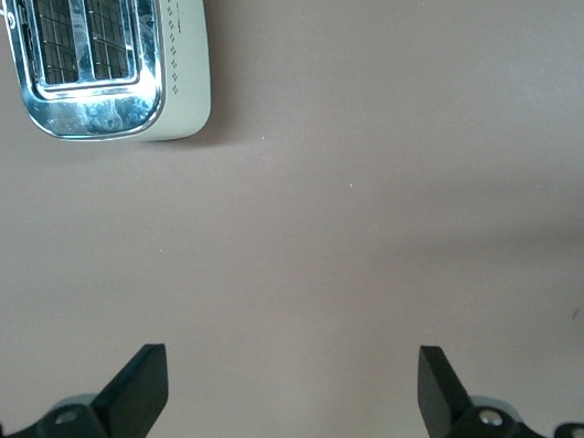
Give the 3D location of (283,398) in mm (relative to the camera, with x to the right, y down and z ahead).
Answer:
(-13, 275, 660)

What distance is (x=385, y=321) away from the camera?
621 millimetres

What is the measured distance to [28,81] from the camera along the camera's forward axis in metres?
0.451

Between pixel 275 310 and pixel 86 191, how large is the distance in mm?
327

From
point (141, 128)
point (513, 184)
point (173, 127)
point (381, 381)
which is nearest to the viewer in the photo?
point (141, 128)

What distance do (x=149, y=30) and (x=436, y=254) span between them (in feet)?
1.483

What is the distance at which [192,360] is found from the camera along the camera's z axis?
666mm

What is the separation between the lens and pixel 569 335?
592mm

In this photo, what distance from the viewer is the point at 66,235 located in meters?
0.656

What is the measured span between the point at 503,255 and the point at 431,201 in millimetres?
130

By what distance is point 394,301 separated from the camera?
0.614 meters

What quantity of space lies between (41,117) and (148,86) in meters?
0.121

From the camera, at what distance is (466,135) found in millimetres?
564

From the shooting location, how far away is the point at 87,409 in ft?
0.375

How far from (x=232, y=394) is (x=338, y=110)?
454 millimetres

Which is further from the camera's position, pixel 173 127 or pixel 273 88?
pixel 273 88

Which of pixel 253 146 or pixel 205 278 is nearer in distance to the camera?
pixel 253 146

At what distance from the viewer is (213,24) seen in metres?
0.580

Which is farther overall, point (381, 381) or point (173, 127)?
point (381, 381)

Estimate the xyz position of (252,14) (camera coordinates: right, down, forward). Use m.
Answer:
(-0.053, -0.275, 0.572)

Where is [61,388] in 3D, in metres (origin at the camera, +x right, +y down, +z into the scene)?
(-0.363, 0.269, 0.701)

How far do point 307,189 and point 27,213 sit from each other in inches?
16.56

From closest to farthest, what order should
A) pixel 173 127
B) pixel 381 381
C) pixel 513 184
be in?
pixel 173 127, pixel 513 184, pixel 381 381
